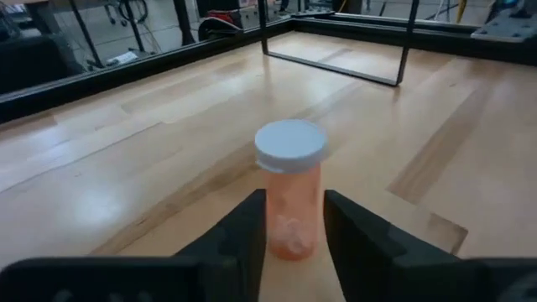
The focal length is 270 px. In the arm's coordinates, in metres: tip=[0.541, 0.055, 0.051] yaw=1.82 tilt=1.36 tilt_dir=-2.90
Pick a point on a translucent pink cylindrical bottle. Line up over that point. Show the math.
Translucent pink cylindrical bottle: at (290, 201)
Going straight down, the gripper lands at: (296, 200)
Error right in the picture: about -0.003 m
Error up in the picture: about -0.008 m
Picture right, in the arm's axes = (cos(yaw), sin(yaw)) = (cos(1.82), sin(1.82)) = (-0.247, 0.969)
Picture up, in the arm's axes = (-sin(yaw), cos(yaw)) = (-0.969, -0.247)
Move = error right * picture right + error up * picture up = -0.003 * (-0.247, 0.969) + (-0.008) * (-0.969, -0.247) = (0.008, -0.001) m
New position = tip + move = (0.541, 0.055) + (0.008, -0.001) = (0.549, 0.054) m
Distance to move = sqrt(0.008^2 + (-0.001)^2) = 0.008 m
Lined up before moving (within 0.02 m)? 0.008 < 0.02, so yes
